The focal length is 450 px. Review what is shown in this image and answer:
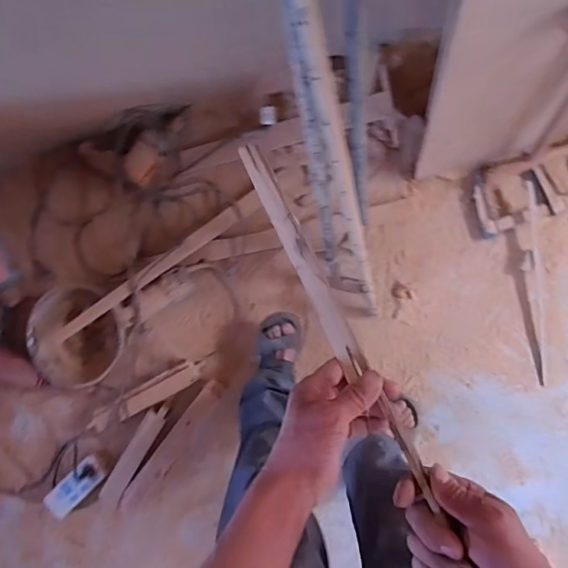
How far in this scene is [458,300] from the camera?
3.736 feet

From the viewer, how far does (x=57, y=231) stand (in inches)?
49.10

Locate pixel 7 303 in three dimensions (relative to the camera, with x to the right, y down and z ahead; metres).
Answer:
(-0.786, 0.056, 1.258)

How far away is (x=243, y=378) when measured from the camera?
117.4cm

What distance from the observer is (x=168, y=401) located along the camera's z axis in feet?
3.952

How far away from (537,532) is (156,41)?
1562 mm

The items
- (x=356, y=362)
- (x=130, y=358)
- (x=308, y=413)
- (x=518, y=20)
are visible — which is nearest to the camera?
(x=308, y=413)

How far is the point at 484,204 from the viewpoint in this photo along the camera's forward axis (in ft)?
3.687

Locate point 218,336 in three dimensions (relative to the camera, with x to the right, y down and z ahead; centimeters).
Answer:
(-17.7, 14.2, 121.3)

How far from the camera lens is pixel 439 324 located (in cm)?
114.6

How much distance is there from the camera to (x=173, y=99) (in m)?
1.201

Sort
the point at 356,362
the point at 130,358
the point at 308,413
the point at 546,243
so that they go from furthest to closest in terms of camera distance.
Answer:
the point at 130,358 → the point at 546,243 → the point at 356,362 → the point at 308,413

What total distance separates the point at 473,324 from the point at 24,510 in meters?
1.377

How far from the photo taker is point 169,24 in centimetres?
114.5

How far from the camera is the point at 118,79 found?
118.0cm

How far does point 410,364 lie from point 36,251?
108.3 centimetres

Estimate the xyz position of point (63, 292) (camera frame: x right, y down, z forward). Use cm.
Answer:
(-59.8, 2.4, 120.4)

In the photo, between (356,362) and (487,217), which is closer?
(356,362)

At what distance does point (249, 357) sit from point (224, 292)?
186 mm

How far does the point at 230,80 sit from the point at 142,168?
0.330m

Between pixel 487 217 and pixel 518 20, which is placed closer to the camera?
pixel 518 20

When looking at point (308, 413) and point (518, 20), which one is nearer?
point (308, 413)

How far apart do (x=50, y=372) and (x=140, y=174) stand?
0.586m
